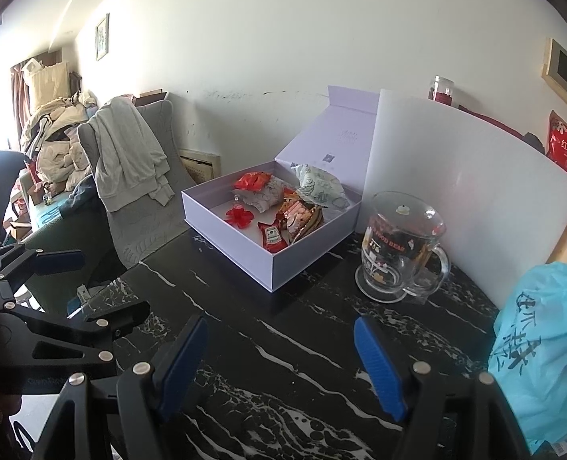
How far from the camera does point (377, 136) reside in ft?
1.10

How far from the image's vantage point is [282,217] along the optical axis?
0.42 meters

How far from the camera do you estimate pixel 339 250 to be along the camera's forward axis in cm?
37.4

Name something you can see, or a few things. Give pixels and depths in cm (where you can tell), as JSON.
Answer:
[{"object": "box", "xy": [227, 239], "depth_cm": 32.6}, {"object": "light blue plastic bag", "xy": [542, 355]}]

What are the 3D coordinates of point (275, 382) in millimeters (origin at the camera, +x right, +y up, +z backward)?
(-7, -145, -203)

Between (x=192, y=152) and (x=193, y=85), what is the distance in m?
0.32

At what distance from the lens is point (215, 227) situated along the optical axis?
34.0cm

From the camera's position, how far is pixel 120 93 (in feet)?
4.02

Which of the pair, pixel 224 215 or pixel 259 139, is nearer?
pixel 224 215

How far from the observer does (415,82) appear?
1.569 ft

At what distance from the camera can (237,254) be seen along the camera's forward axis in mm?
326

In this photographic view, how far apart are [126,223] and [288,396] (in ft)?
2.72

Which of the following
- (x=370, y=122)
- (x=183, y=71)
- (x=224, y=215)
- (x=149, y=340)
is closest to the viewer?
(x=149, y=340)

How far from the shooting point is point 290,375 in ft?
0.69

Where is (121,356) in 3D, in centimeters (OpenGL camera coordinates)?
(-18.1, -13.6, -20.2)

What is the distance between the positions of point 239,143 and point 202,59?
415 mm

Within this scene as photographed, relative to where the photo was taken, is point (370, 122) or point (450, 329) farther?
point (370, 122)

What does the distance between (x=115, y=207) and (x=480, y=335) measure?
1.02 meters
